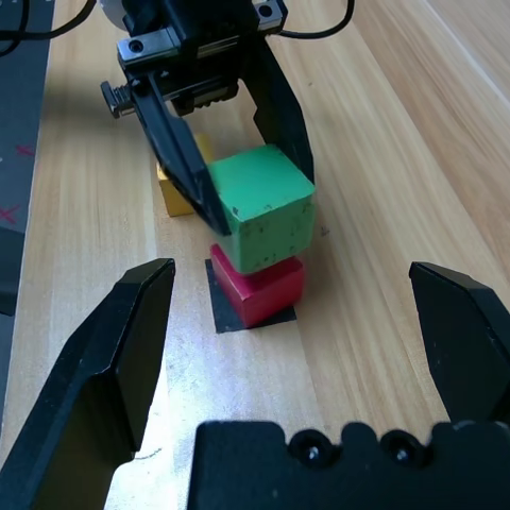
What gripper opening do I need for the green block at column 261, row 208 in cm? Tell me briefly.
4.3 cm, roughly.

Which is more close to camera, the red block at column 257, row 284 or the green block at column 261, row 208? Tell me briefly.
Looks like the green block.

